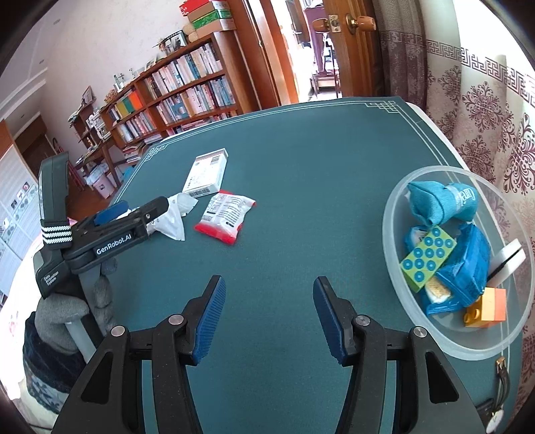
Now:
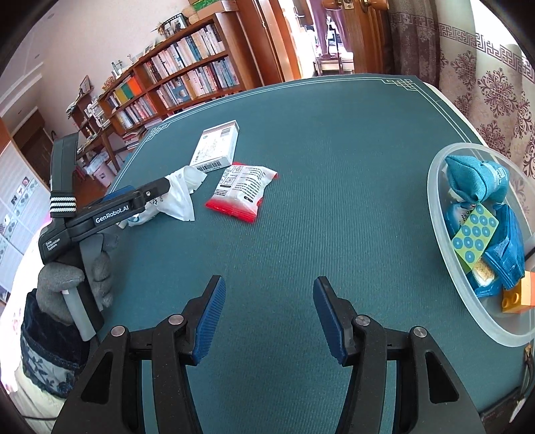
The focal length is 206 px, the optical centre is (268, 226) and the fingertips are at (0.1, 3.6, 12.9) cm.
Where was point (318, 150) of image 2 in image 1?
[297, 178]
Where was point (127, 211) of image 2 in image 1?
[129, 241]
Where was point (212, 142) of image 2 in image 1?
[202, 169]
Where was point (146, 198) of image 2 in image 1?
[146, 221]
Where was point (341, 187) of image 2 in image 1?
[313, 214]
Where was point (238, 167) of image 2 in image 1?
[222, 195]
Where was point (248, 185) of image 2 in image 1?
[229, 212]
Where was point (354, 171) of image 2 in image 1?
[327, 198]
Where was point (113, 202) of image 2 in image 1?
[115, 231]
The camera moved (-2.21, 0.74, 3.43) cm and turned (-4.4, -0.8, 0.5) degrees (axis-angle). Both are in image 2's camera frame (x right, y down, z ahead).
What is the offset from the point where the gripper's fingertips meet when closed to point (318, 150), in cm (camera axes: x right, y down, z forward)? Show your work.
Same point in image 1: (297, 178)
Lens distortion: too large to triangulate
Depth ~ 24.3 cm
Right of the camera ~ 6.3 cm
Down from the camera ~ -9.6 cm
From the fingertips = (right, down, depth) - fingertips = (6.3, -9.6, 24.3) - (0.1, 3.6, 12.9) = (6.2, -13.2, 11.4) cm
Between the fingers? no
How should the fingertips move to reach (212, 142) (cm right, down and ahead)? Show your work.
Same point in image 1: (202, 169)
Lens distortion: too large to triangulate
Depth ~ 29.0 cm
Right of the camera ~ -8.6 cm
Down from the camera ~ -13.0 cm
From the fingertips = (right, down, depth) - fingertips = (-8.6, -13.0, 29.0) - (0.1, 3.6, 12.9) = (-8.7, -16.6, 16.1) cm
Between the fingers? no
